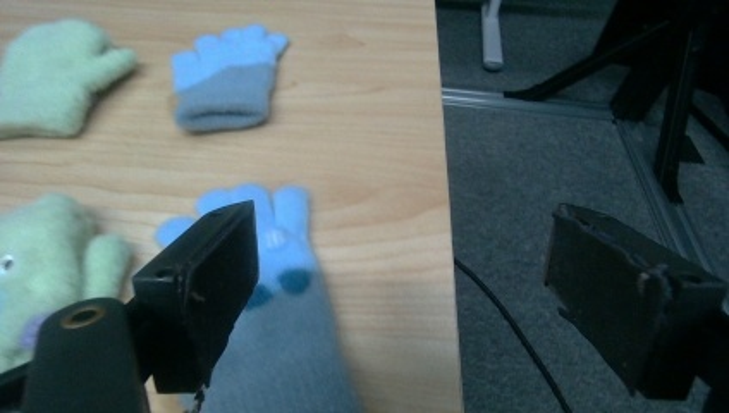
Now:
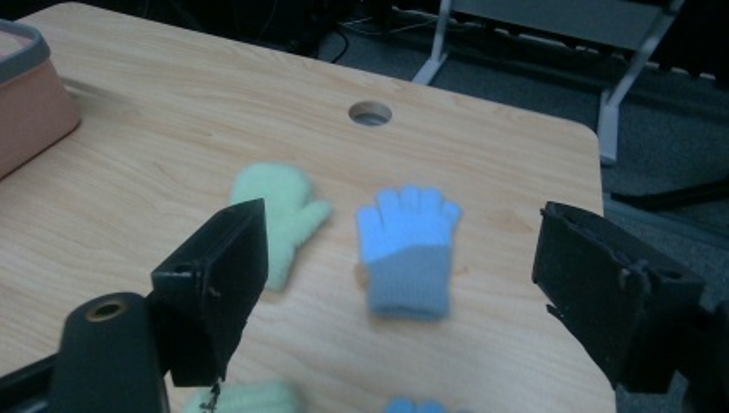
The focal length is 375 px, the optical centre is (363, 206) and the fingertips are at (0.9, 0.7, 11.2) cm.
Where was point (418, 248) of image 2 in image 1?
[236, 68]
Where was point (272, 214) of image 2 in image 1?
[56, 63]
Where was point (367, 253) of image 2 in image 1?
[179, 84]
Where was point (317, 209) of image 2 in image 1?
[118, 56]
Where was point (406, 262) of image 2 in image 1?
[220, 79]
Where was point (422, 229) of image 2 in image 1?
[240, 54]
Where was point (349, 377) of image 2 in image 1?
[160, 190]
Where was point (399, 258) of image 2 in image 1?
[214, 80]
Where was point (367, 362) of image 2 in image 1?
[180, 174]
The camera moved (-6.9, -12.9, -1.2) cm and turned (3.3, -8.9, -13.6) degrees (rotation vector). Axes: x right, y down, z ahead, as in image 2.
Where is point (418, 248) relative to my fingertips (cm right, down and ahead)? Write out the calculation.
In image 1: (236, 68)
Lens distortion: small
Corrected for the turn = (236, 68) rotated by (-3.3, 8.9, 13.6) degrees = (331, 78)
Shift in y = 78 − 248 = -170 px
Pixels from centre = 78 − 206 = -128 px
Depth = (focal length × move down − pixels from centre × move ahead) ÷ shift = (375 × (-12.9) − (-128) × (-1.2)) ÷ (-170) = (-4837.5 − 153.6) ÷ (-170) = -4991.1 ÷ (-170) = 29.4 cm
Right of the camera = (x − centre x) × depth ÷ focal length = (418 − 363) × 29.4 ÷ 375 = 4.3 cm
Down from the camera = (y − centre y) × depth ÷ focal length = (248 − 206) × 29.4 ÷ 375 = 3.3 cm
Offset = (right, down, depth) − fingertips = (4.3, 3.3, 29.4) − (0.9, 0.7, 11.2) = (3.4, 2.6, 18.2) cm
Between the fingers? no
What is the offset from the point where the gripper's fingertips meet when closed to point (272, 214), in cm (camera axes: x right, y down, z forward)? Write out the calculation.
In image 1: (56, 63)
Lens distortion: small
Corrected for the turn = (56, 63) rotated by (-3.3, 8.9, 13.6) degrees = (181, 46)
Shift in y = 46 − 214 = -168 px
Pixels from centre = 46 − 206 = -160 px
Depth = (focal length × move down − pixels from centre × move ahead) ÷ shift = (375 × (-12.9) − (-160) × (-1.2)) ÷ (-168) = (-4837.5 − 192) ÷ (-168) = -5029.5 ÷ (-168) = 29.9 cm
Right of the camera = (x − centre x) × depth ÷ focal length = (272 − 363) × 29.9 ÷ 375 = -7.3 cm
Down from the camera = (y − centre y) × depth ÷ focal length = (214 − 206) × 29.9 ÷ 375 = 0.6 cm
Offset = (right, down, depth) − fingertips = (-7.3, 0.6, 29.9) − (0.9, 0.7, 11.2) = (-8.2, -0.1, 18.7) cm
Between the fingers? no
